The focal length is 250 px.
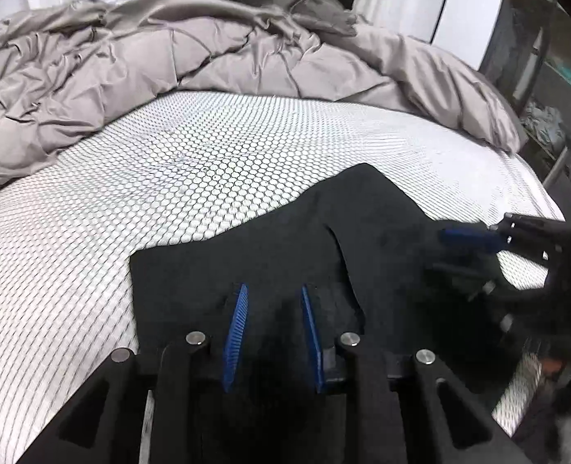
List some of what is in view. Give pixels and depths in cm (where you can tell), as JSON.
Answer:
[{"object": "crumpled grey quilted duvet", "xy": [126, 74], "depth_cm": 33.9}, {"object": "black soft-fabric pants", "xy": [281, 237]}, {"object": "fine dark honeycomb-and-stripe weave", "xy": [126, 222], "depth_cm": 22.3}]

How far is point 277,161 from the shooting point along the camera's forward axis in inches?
12.82

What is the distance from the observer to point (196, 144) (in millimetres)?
324

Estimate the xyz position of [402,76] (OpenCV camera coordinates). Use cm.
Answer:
(29.4, -38.2, 49.5)

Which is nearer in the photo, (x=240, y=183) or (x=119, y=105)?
(x=240, y=183)

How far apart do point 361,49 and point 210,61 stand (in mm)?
361

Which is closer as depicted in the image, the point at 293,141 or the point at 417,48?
the point at 293,141

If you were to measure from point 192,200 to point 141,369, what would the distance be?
218mm

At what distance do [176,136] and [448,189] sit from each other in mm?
440

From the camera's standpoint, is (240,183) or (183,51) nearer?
(240,183)

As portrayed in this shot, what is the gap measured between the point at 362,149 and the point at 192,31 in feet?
1.423

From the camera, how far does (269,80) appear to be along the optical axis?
17.93 inches

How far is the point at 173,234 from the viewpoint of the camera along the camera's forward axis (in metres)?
0.225

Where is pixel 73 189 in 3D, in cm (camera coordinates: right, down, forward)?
(-26.4, -5.3, 23.4)

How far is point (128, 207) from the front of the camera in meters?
0.235

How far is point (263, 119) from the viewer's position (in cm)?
39.6

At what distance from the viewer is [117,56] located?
0.331 m

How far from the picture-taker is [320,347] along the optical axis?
2.99 inches
